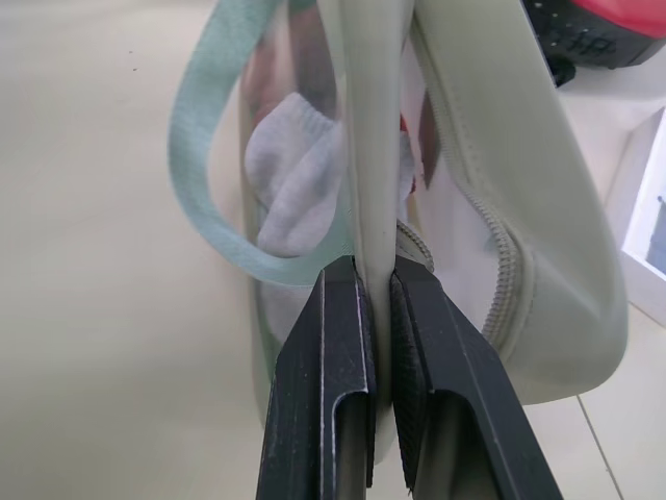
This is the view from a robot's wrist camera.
What depth would a depth sensor at the camera report for the spot at pixel x=498, y=367?
Estimated at 2.4 inches.
Guess how far the spot at pixel x=608, y=25 is from the lens.
The depth is 13.7 inches.
Camera-to-spot at pixel x=594, y=252 range?
It's about 3.8 inches away.
Distance, the spot at pixel x=608, y=25 to the spot at pixel x=636, y=42?
Roughly 2.0 inches.
